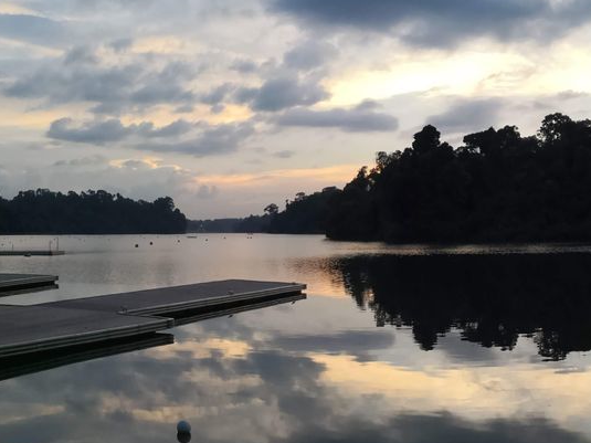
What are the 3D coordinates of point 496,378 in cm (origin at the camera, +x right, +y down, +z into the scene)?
(319, 250, 1207)

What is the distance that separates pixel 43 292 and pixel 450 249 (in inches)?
1780

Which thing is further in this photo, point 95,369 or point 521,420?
point 95,369

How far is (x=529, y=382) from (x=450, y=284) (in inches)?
747

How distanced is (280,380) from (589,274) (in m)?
24.4

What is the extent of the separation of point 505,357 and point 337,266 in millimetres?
32606

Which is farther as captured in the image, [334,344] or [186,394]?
[334,344]

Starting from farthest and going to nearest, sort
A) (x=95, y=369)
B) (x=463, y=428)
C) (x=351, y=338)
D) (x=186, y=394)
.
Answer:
(x=351, y=338) > (x=95, y=369) > (x=186, y=394) > (x=463, y=428)

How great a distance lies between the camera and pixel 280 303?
25610 millimetres

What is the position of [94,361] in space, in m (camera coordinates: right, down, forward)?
(-3.57, 2.57, 14.99)

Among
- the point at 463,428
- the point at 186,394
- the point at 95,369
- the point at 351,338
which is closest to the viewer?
the point at 463,428

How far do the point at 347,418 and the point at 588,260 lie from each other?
126 feet

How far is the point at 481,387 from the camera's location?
1144cm

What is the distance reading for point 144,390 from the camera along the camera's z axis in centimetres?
1229

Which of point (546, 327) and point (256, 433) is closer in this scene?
point (256, 433)

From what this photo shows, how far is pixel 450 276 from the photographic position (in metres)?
34.5

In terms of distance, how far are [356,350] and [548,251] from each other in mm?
47156

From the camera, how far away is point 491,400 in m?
10.6

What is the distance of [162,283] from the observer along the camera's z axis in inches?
1365

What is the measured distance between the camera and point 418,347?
50.9ft

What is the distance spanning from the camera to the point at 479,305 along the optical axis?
22699 millimetres

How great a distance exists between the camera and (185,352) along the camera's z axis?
1581 centimetres

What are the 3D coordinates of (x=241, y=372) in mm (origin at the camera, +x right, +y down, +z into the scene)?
(-864, 2557, 13460)
